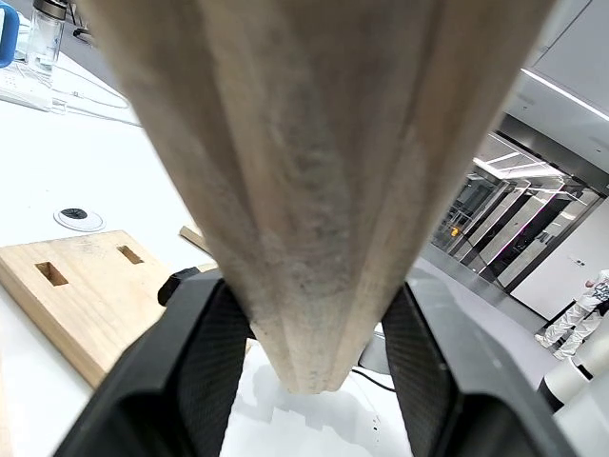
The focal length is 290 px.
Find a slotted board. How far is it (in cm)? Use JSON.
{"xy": [88, 288], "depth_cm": 28.9}
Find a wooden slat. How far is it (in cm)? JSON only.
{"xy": [316, 128], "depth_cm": 4.1}
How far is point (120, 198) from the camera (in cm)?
48.1
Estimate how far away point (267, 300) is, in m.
0.073
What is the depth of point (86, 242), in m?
0.334
